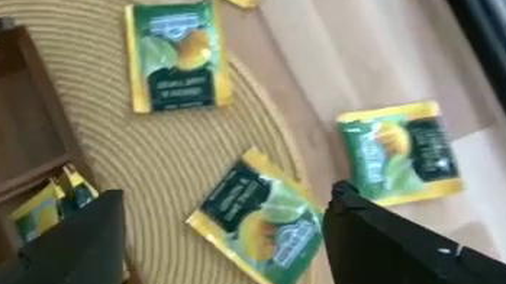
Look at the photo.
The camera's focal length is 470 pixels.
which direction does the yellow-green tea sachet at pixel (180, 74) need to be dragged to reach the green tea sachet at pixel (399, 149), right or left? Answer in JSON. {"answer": "right"}
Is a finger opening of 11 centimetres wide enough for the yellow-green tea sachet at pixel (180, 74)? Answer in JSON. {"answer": true}
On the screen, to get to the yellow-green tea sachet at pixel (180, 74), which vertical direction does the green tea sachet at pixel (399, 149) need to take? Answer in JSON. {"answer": "up"}
